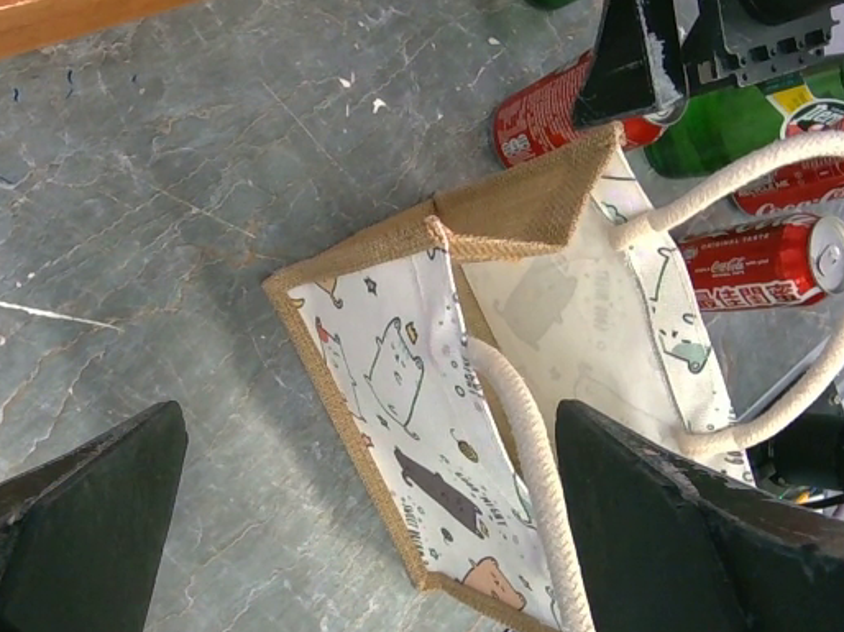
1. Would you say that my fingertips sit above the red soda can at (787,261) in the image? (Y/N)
N
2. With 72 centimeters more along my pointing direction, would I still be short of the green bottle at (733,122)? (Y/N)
N
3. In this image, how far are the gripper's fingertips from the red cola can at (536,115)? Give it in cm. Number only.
31.6
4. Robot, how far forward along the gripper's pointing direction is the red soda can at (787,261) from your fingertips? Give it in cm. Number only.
22.2
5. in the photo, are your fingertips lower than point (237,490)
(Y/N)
N
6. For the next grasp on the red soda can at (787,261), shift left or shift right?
right
